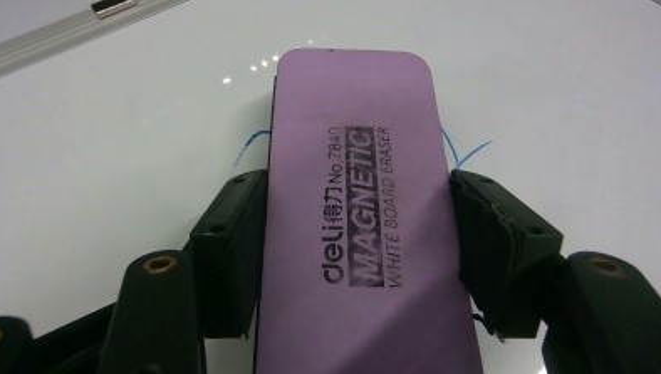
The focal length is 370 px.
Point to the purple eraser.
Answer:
(358, 228)

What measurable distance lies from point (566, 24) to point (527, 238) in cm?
16.4

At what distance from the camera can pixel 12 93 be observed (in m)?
0.14

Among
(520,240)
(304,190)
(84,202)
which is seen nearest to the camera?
(520,240)

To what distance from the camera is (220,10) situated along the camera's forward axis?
0.550 ft

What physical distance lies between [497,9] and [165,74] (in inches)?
6.27

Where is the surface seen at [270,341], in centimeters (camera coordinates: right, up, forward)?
(-1.2, -3.2, 7.5)

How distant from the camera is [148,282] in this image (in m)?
0.06

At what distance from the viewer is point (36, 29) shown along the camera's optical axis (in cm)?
15.5

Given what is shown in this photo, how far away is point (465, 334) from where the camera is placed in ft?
0.26

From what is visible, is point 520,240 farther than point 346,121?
No

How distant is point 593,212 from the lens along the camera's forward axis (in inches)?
5.24

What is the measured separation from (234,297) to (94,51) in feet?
0.47

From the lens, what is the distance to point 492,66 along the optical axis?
0.532ft

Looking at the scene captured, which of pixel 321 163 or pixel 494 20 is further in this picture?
pixel 494 20

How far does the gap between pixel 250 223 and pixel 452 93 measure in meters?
0.11

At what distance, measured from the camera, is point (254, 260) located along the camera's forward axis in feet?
0.26

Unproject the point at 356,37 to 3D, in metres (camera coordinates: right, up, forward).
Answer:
(0.012, 0.068, 0.165)
